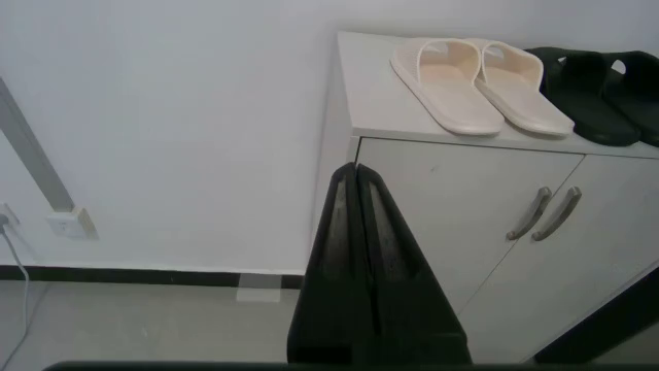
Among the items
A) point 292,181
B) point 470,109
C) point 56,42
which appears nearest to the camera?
point 470,109

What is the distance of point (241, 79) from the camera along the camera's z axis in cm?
48.4

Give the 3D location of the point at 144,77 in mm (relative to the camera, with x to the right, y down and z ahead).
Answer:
(-259, -159, 474)

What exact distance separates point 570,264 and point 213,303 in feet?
2.340

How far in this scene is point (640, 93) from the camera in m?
0.349

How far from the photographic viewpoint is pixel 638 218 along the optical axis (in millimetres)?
370

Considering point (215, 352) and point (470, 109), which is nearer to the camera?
point (470, 109)

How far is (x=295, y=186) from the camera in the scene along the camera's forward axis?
619 millimetres

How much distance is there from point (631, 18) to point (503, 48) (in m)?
0.308

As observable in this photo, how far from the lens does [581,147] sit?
0.297 meters

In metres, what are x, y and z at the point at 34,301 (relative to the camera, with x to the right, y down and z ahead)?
(-0.652, 0.250, 0.740)

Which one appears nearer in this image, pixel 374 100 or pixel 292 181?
pixel 374 100

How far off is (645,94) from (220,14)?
1.625 ft

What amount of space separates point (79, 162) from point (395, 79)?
53.9 centimetres

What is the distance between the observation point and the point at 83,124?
20.28 inches

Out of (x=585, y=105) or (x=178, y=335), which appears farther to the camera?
(x=178, y=335)

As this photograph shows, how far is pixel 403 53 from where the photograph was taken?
362mm

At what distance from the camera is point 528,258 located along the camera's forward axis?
40.8 centimetres

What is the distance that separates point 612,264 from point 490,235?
7.97 inches

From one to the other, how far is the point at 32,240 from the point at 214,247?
0.367 meters

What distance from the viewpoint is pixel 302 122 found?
1.743 ft

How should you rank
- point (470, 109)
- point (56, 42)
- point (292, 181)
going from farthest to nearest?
point (292, 181) → point (56, 42) → point (470, 109)

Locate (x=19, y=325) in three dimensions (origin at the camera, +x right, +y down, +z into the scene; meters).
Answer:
(-0.655, 0.290, 0.708)
